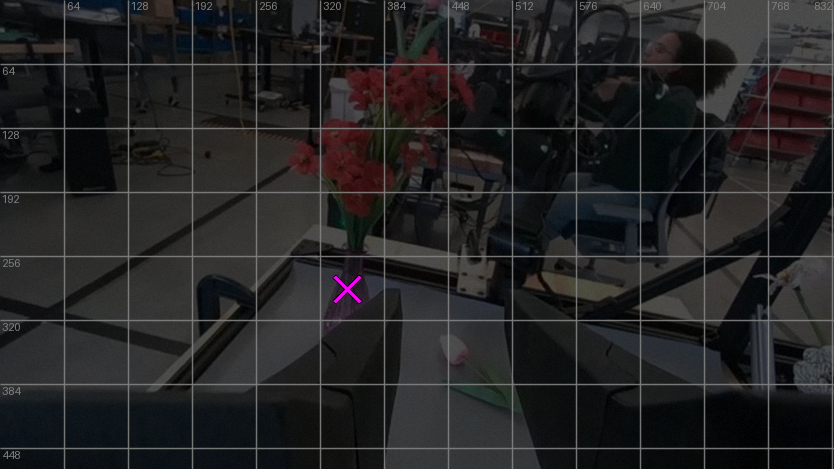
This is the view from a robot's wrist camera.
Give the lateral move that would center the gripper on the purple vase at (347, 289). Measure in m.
0.103 meters left.
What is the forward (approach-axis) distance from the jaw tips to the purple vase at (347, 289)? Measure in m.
Roughly 0.384 meters.
